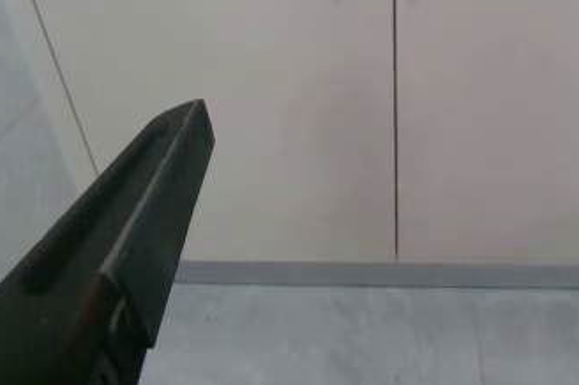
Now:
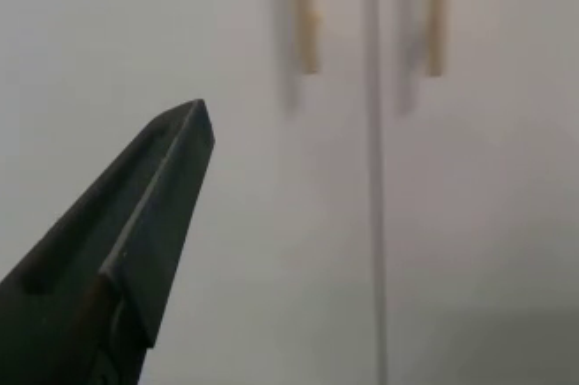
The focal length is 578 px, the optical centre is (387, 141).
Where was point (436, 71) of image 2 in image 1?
out of view
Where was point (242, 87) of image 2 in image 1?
out of view
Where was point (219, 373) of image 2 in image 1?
[271, 222]
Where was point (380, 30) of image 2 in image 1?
out of view
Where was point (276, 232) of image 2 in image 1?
[322, 91]
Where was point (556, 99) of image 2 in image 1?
out of view
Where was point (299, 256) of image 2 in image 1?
[337, 112]
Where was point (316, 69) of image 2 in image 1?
out of view
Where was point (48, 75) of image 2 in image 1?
out of view
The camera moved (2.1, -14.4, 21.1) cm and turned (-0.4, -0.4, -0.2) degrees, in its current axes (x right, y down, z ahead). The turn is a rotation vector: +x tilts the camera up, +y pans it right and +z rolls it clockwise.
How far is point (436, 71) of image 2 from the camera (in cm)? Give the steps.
Same point in image 1: out of view, so can't triangulate
Estimated depth: about 37.7 cm
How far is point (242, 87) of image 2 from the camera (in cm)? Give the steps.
Same point in image 1: out of view, so can't triangulate
Estimated depth: about 40.4 cm
